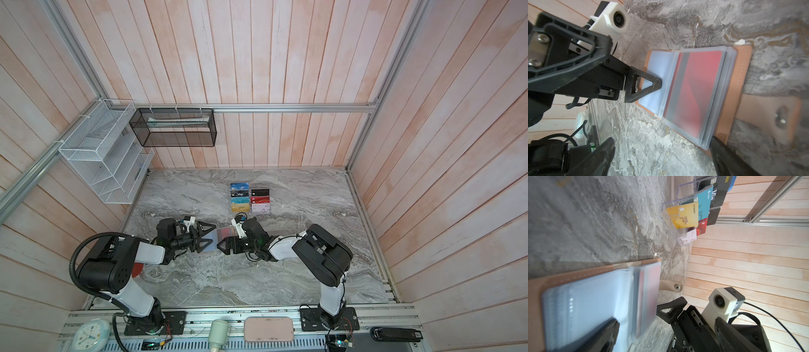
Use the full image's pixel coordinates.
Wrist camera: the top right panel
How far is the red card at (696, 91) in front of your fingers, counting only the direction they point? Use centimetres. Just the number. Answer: 3.1
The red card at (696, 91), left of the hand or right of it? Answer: right
